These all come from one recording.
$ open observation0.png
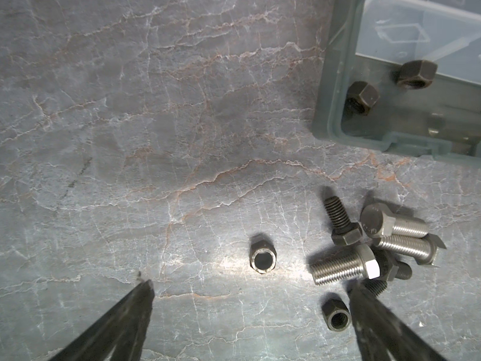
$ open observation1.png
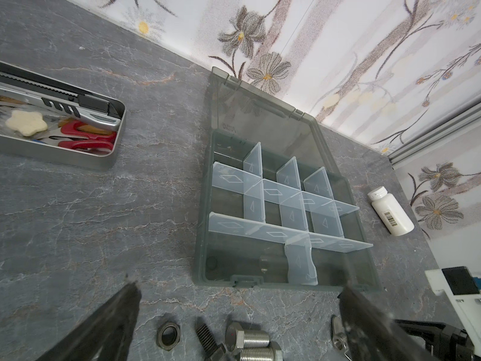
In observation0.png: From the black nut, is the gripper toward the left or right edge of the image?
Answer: left
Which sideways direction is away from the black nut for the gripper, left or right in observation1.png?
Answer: right
